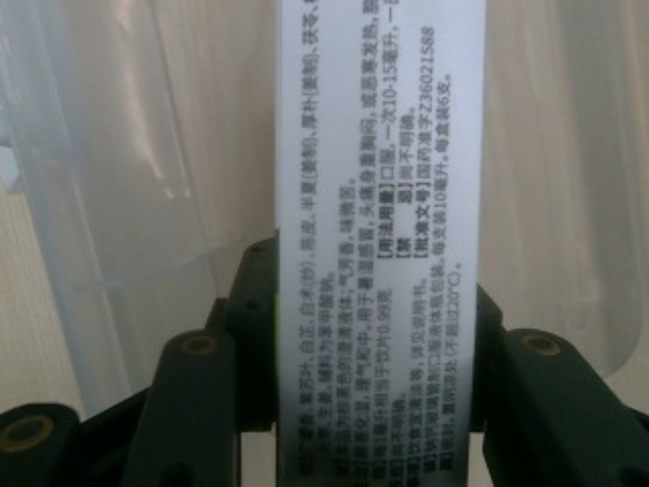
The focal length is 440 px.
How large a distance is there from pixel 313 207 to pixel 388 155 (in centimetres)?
1.3

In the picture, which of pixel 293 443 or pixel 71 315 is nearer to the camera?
pixel 293 443

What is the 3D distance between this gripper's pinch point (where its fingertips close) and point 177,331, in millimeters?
103

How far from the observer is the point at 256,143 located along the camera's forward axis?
0.587 ft

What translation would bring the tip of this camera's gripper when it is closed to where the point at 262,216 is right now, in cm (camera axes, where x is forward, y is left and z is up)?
(6.9, 2.9, 1.8)

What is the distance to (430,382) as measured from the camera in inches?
2.72

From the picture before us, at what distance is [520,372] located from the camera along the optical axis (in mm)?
68

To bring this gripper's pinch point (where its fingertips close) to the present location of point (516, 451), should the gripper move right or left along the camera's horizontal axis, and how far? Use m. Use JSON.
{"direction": "right", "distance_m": 0.024}

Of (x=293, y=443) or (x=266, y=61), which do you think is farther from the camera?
(x=266, y=61)

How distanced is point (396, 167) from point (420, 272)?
16mm

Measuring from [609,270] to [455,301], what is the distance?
0.563 feet

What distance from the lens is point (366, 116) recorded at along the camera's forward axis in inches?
2.46

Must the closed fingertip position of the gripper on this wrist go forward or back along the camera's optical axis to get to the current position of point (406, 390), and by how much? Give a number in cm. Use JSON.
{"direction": "back", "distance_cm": 4.4}

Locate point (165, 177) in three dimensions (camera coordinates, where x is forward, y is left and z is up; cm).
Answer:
(17.7, 6.5, 2.7)

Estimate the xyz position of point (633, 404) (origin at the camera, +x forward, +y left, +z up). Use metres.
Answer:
(0.213, -0.145, -0.076)

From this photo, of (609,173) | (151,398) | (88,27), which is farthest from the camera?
(609,173)

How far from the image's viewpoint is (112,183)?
17.5cm

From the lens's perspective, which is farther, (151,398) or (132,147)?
(132,147)

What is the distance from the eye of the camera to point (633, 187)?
19.8 cm

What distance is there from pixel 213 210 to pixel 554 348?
13.8 cm

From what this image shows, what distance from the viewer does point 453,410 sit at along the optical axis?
0.231ft

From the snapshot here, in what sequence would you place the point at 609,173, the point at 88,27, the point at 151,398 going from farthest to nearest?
the point at 609,173
the point at 88,27
the point at 151,398

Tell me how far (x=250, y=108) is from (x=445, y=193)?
131 mm

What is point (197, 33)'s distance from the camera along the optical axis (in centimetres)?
17.3

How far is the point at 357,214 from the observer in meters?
0.064

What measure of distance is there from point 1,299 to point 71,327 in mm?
32

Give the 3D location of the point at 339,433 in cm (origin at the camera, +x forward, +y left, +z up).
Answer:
(6.8, -0.2, -2.9)
